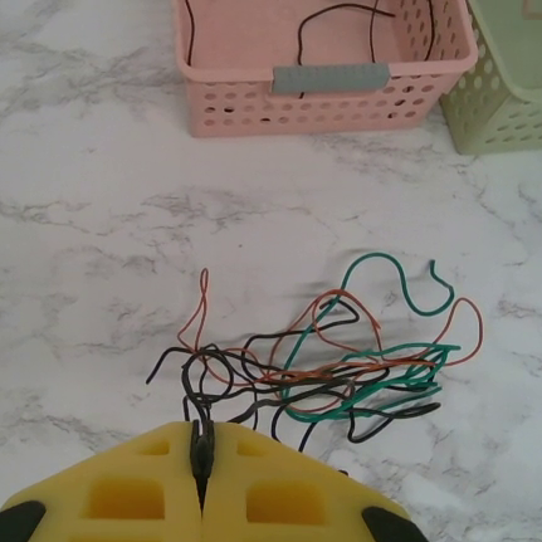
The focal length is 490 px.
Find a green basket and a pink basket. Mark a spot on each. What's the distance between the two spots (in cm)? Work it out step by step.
Green basket: at (532, 93), depth ~ 32.6 cm
Pink basket: at (340, 91), depth ~ 34.6 cm
Difference in the image plane ~ 12.4 cm
Depth difference = 34.6 - 32.6 = 2.0 cm
Distance = sqrt(difference in the image plane**2 + depth difference**2) = sqrt(12.4**2 + 2.0**2) = 12.6 cm
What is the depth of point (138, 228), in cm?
38.2
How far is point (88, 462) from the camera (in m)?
0.076
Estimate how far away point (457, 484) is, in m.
0.322
